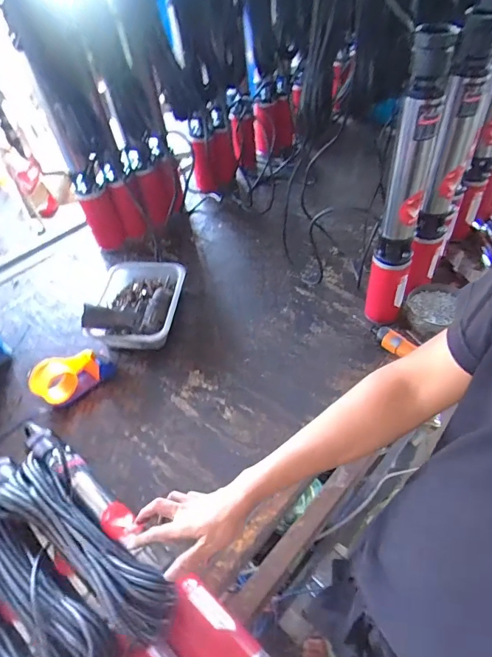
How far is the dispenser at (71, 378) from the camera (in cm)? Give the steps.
Edge pixels: (36, 396), (100, 353)
Physical size ≈ 15.8 cm
Apparent size = √((100 − 36)² + (396 − 353)²) = 77 px
Focal length ≈ 420 px
Depth = focal length × physical size / apparent size = 420 × 15.8 / 77 = 86.2 cm
